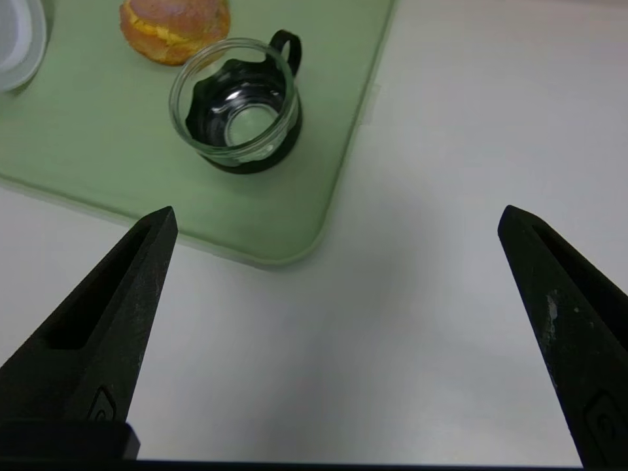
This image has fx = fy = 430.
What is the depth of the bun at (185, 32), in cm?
30.2
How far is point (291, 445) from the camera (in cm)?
25.0
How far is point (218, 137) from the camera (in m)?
0.291
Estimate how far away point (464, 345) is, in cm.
24.5
